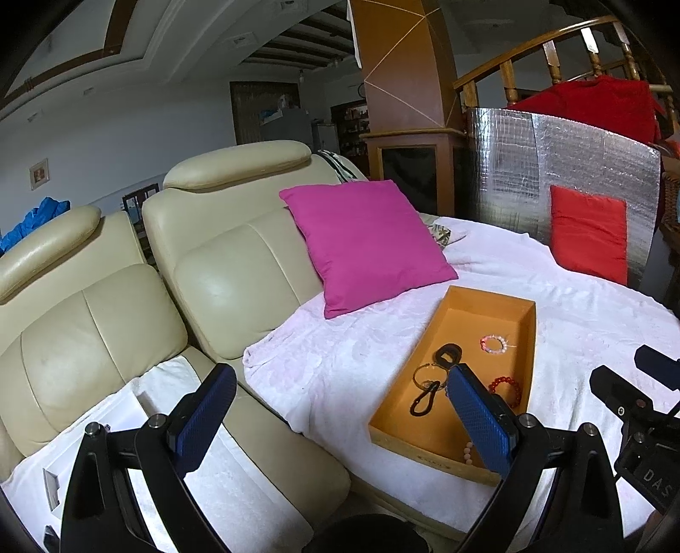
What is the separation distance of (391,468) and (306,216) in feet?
1.908

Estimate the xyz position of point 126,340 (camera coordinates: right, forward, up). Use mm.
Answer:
(-527, 476, -117)

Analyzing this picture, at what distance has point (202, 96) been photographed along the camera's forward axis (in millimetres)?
2878

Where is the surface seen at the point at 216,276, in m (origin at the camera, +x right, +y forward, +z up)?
(-0.295, 0.573, 0.038)

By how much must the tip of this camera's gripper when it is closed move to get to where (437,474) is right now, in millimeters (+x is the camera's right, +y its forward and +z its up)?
(135, 146, -216)

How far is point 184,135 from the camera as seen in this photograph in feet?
9.670

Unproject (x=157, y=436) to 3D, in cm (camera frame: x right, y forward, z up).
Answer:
(-5.7, 5.7, -4.5)

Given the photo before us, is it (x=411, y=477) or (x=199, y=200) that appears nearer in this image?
(x=411, y=477)

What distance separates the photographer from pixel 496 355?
1.346ft

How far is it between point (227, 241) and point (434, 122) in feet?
3.055

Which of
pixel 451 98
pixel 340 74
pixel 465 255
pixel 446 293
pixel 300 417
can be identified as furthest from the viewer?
pixel 340 74

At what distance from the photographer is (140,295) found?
21.54 inches

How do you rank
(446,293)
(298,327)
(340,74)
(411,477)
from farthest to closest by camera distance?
1. (340,74)
2. (298,327)
3. (446,293)
4. (411,477)

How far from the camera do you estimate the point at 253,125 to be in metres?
3.744

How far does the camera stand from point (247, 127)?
12.107ft

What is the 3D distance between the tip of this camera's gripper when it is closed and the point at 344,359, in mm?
375

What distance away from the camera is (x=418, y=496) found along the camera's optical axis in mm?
290

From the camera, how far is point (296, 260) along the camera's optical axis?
659mm

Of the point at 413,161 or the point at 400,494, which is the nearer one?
the point at 400,494

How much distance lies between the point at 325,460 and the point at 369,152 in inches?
48.57

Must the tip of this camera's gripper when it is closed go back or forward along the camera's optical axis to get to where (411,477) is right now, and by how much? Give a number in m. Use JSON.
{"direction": "forward", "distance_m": 0.167}

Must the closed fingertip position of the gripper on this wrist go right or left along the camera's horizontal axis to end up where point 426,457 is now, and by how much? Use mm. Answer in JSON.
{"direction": "right", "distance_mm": 108}

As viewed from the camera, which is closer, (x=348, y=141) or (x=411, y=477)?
(x=411, y=477)

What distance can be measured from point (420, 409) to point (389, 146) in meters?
1.107

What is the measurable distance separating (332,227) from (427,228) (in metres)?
0.310

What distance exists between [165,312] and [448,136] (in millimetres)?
1182

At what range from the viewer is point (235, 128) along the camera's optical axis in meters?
3.554
